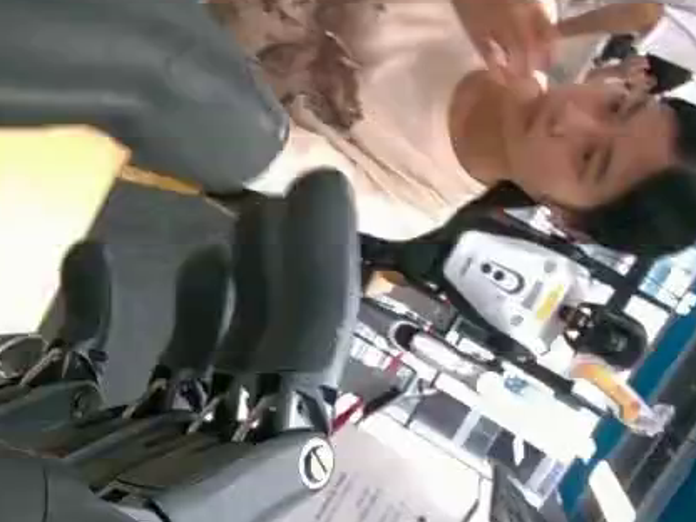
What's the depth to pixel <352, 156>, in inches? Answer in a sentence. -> Along the camera's viewing axis, pixel <352, 156> is 38.7 in out.
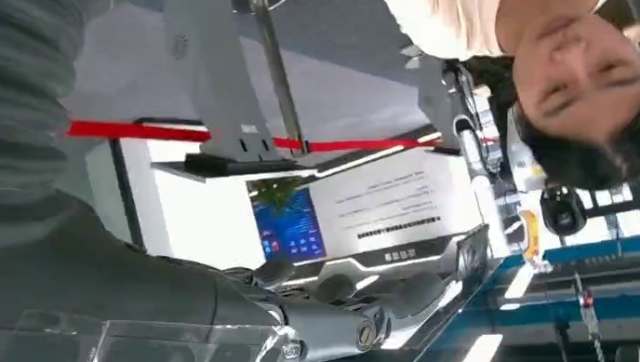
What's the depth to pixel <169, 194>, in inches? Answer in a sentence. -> Along the camera's viewing axis, pixel <169, 194> is 134.2 in out.
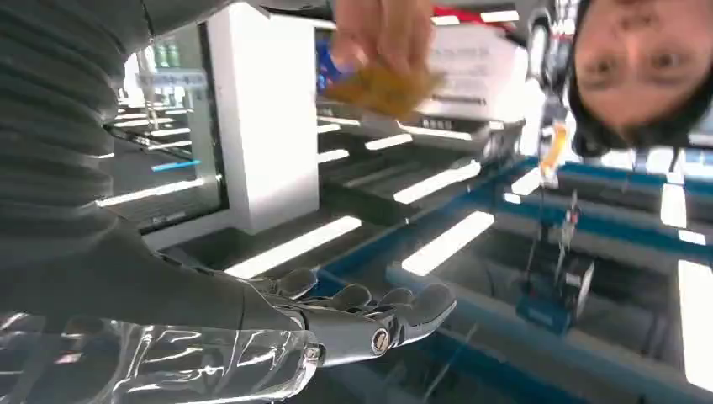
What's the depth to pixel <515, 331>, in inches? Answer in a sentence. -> Along the camera's viewing axis, pixel <515, 331> is 85.6 in out.
